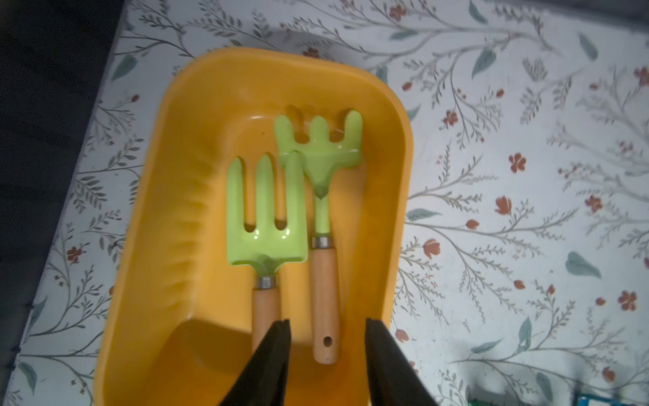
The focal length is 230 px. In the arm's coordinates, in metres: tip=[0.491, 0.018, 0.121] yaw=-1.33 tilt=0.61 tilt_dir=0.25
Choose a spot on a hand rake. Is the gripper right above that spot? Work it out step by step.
Hand rake: pixel (325, 281)
Going straight down, the gripper lands at: (324, 287)
Offset right in the picture ≈ 0.000 m
Offset up in the picture ≈ 0.004 m
Picture right, in the arm's axes = (cos(yaw), sin(yaw)) = (cos(-1.33), sin(-1.33)) = (0.238, -0.971)
Picture up, in the arm's axes = (-sin(yaw), cos(yaw)) = (0.971, 0.238)
Move = offset right × picture right + offset up × picture up = 0.000 × (0.238, -0.971) + 0.004 × (0.971, 0.238) = (0.004, 0.001) m
Target = tip + move = (0.491, 0.018) + (0.004, 0.001) = (0.495, 0.019) m
Length of the move = √(0.004² + 0.001²) = 0.004 m
Lined up (within 0.02 m)? 0.004 < 0.02, so yes
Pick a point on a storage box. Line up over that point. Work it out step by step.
Storage box: pixel (168, 210)
Going straight down, the gripper lands at: (324, 287)
Offset right in the picture ≈ -0.112 m
Offset up in the picture ≈ 0.054 m
Picture right, in the arm's axes = (cos(yaw), sin(yaw)) = (cos(-1.33), sin(-1.33)) = (0.238, -0.971)
Picture up, in the arm's axes = (-sin(yaw), cos(yaw)) = (0.971, 0.238)
Move = offset right × picture right + offset up × picture up = -0.112 × (0.238, -0.971) + 0.054 × (0.971, 0.238) = (0.026, 0.122) m
Target = tip + move = (0.491, 0.018) + (0.026, 0.122) = (0.517, 0.140) m
Length of the move = √(0.026² + 0.122²) = 0.125 m
Lined up to begin with (within 0.02 m)? 0.125 ≥ 0.02, so no
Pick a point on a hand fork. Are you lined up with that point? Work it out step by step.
Hand fork: pixel (263, 217)
Going straight down, the gripper lands at: (324, 287)
Offset right in the picture ≈ -0.053 m
Offset up in the picture ≈ 0.052 m
Picture right, in the arm's axes = (cos(yaw), sin(yaw)) = (cos(-1.33), sin(-1.33)) = (0.238, -0.971)
Picture up, in the arm's axes = (-sin(yaw), cos(yaw)) = (0.971, 0.238)
Move = offset right × picture right + offset up × picture up = -0.053 × (0.238, -0.971) + 0.052 × (0.971, 0.238) = (0.038, 0.064) m
Target = tip + move = (0.491, 0.018) + (0.038, 0.064) = (0.529, 0.082) m
Length of the move = √(0.038² + 0.064²) = 0.074 m
Lined up (within 0.02 m)? 0.074 ≥ 0.02, so no
